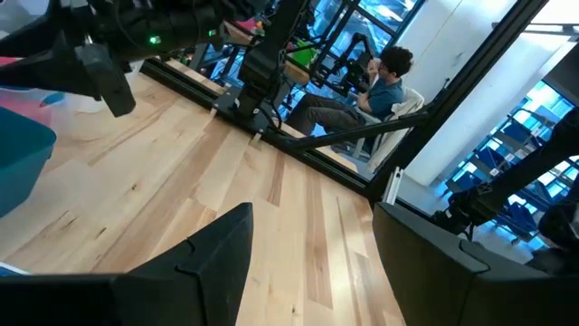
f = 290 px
- By what amount is the spot at pixel (268, 71) deeper than the spot at pixel (52, 217)? Tell me briefly.
- Close to 312 mm.
- Work out how far the spot at pixel (263, 309) is from the camera's viewpoint. Tell me briefly.
- Depth: 309 mm.
- is the spot at pixel (509, 71) further away than 2000 mm from cam
Yes or no?
- yes
